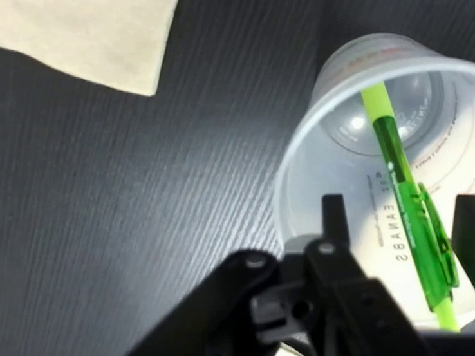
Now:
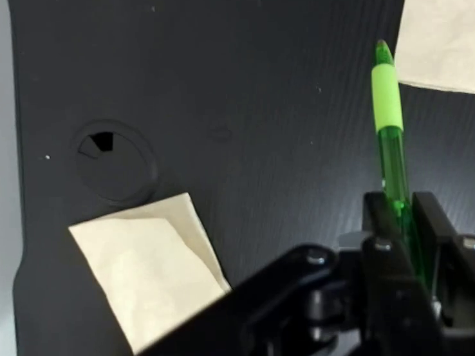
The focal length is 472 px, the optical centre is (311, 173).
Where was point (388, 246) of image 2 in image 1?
on the gripper
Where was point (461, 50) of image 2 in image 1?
out of view
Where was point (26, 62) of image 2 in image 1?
out of view
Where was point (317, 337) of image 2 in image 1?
on the gripper
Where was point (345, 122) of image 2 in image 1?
out of view
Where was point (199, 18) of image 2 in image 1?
out of view
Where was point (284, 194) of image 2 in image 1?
out of view
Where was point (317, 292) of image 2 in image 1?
on the gripper
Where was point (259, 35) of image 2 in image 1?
out of view
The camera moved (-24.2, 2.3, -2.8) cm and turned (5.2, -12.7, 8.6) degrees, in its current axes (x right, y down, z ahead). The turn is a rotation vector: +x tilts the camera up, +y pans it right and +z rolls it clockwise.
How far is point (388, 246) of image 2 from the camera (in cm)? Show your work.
Same point in image 1: it moves with the camera, so can't triangulate
Depth by eye ≈ 12.6 cm
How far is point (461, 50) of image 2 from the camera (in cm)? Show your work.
Same point in image 1: out of view, so can't triangulate
Depth by eye ≈ 28.7 cm
